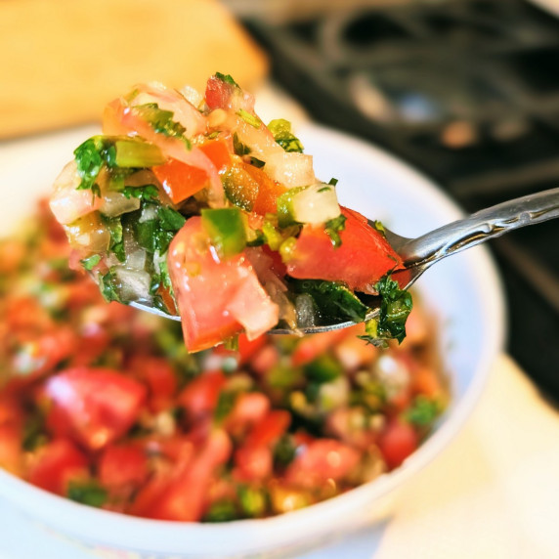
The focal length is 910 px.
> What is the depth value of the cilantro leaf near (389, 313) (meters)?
0.172 metres.
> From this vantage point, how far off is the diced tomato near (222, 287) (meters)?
0.162 metres.
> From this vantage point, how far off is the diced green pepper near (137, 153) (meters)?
0.158 metres.
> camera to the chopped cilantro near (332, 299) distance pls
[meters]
0.172 metres.
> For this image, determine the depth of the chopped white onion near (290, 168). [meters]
0.173 metres.
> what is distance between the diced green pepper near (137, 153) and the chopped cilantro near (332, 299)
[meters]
0.045 metres.
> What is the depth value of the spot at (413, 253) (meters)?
0.181 metres.
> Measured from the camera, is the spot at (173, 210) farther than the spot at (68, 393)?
No.
